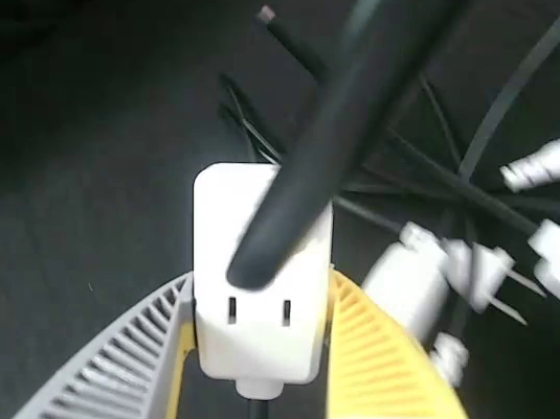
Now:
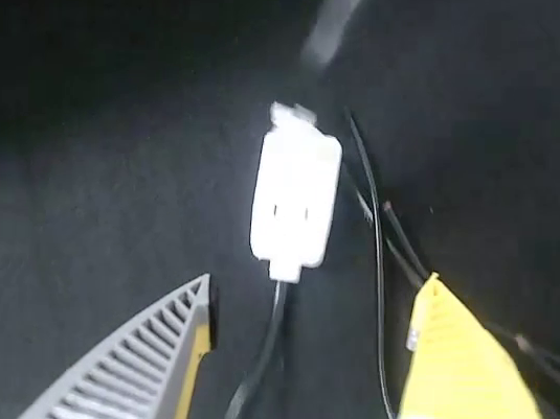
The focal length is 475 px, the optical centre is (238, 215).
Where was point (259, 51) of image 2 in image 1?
[167, 68]
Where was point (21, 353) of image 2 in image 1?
[30, 299]
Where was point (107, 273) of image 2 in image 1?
[84, 228]
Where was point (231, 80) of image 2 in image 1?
[152, 89]
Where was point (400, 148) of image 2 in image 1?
[261, 94]
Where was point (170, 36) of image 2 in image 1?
[113, 77]
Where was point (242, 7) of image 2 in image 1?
[154, 48]
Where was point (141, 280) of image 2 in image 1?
[107, 226]
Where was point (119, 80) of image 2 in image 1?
[84, 111]
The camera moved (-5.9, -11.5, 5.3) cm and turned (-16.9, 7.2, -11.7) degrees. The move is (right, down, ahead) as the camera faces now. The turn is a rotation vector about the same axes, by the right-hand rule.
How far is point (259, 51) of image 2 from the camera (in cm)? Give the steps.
In image 1: (167, 68)
Lens distortion: small
With the camera's turn undone = (167, 68) rotated by (16.9, -7.2, 11.7) degrees = (142, -134)
Shift in y = -134 - 51 = -185 px
Pixels from centre = -134 - 215 = -349 px
Depth = (focal length * move down - pixels from centre * move ahead) / shift = (475 * (-11.5) - (-349) * 5.3) / (-185) = (-5462.5 - (-1849.7)) / (-185) = -3612.8 / (-185) = 19.5 cm
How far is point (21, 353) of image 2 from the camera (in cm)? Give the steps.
In image 1: (30, 299)
Lens distortion: small
With the camera's turn undone = (30, 299) rotated by (16.9, -7.2, 11.7) degrees = (-46, 106)
Shift in y = 106 - 353 = -247 px
Pixels from centre = 106 - 215 = -109 px
Depth = (focal length * move down - pixels from centre * move ahead) / shift = (475 * (-11.5) - (-109) * 5.3) / (-247) = (-5462.5 - (-577.7)) / (-247) = -4884.8 / (-247) = 19.8 cm
